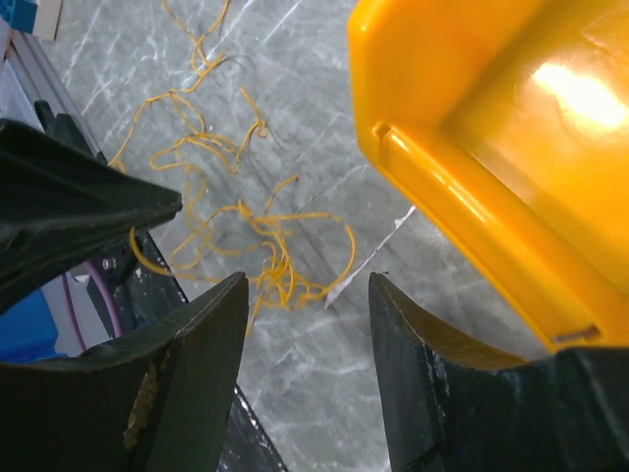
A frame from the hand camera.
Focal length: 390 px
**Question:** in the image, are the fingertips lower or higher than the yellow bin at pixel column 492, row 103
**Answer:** lower

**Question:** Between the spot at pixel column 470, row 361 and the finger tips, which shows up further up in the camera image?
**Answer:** the finger tips

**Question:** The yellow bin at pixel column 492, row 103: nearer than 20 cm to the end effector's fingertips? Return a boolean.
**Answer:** true

